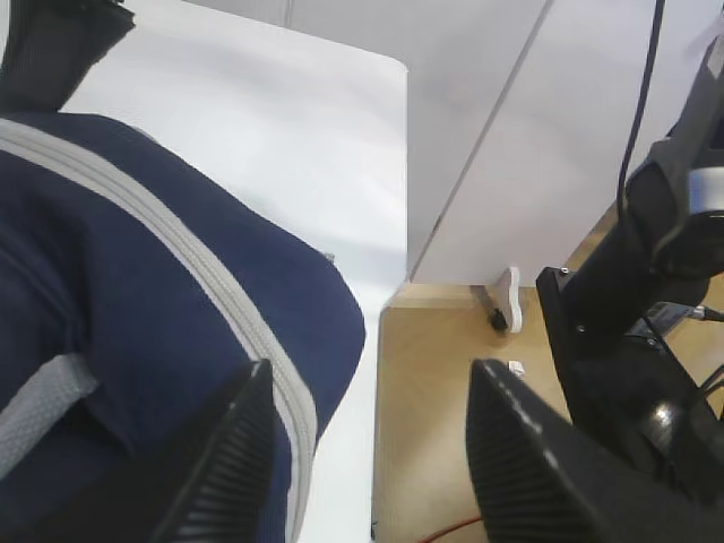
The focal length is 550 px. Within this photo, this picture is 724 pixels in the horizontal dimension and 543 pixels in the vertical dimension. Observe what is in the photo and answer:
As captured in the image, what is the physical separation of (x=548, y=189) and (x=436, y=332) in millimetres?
483

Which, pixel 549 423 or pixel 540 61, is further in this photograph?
pixel 540 61

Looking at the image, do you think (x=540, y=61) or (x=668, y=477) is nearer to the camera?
(x=668, y=477)

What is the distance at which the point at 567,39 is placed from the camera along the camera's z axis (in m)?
0.99

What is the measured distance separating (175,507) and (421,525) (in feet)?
4.02

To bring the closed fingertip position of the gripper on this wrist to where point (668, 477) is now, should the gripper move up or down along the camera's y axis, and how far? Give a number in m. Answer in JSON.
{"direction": "down", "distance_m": 0.160}

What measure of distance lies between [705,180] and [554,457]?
40.7 centimetres

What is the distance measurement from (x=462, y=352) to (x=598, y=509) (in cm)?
147.8

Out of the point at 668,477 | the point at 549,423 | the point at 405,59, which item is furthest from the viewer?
the point at 405,59

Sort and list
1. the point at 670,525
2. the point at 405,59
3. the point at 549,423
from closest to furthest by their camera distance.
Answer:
the point at 670,525
the point at 549,423
the point at 405,59

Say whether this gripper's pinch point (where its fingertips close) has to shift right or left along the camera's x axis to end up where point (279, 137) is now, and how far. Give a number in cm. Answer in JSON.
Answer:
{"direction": "left", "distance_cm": 9.2}

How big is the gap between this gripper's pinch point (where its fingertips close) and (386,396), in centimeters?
126.0

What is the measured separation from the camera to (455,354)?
1492 millimetres

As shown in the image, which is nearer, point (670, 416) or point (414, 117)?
point (670, 416)

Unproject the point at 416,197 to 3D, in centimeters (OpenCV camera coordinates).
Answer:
(12.5, -12.8, 127.3)

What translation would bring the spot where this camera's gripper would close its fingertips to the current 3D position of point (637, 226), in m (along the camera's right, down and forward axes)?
(0.229, -0.054, 0.352)

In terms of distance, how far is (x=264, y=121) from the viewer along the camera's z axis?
0.62 meters

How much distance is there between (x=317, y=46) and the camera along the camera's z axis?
0.77m

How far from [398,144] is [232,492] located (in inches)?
23.53

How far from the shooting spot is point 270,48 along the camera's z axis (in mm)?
729

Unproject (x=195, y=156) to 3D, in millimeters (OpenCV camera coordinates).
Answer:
(-164, -95, 549)

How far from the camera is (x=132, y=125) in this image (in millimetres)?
555

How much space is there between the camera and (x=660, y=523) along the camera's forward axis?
6.3 centimetres

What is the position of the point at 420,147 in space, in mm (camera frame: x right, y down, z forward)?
(120, -219, 1152)

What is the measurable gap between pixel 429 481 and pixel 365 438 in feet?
3.02

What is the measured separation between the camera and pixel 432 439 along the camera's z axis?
1.30 meters

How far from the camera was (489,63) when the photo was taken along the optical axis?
3.321 ft
